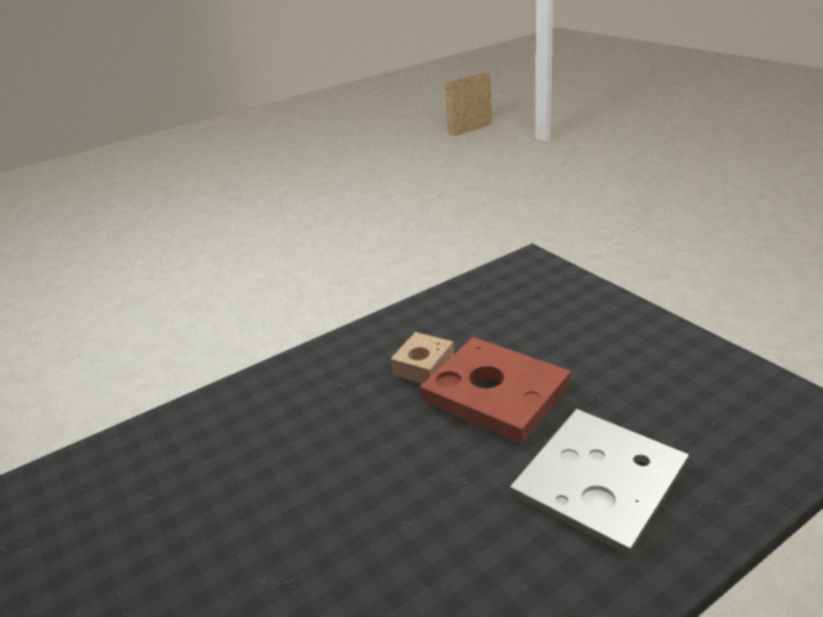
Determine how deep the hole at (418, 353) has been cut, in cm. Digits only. 2.1
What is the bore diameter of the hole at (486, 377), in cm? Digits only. 5.3
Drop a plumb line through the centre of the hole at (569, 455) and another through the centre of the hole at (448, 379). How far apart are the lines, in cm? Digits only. 21.6
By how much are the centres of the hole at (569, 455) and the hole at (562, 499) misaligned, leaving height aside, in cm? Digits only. 7.5
